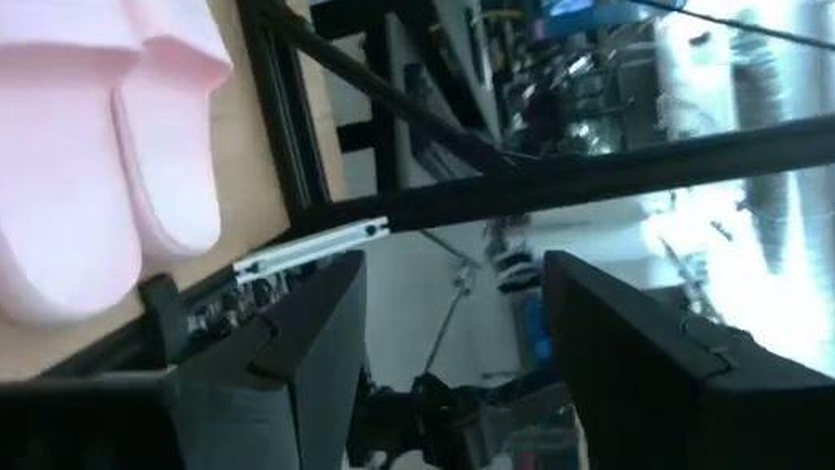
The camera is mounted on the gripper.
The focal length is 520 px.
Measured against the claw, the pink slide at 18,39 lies left.
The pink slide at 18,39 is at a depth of 220 mm.
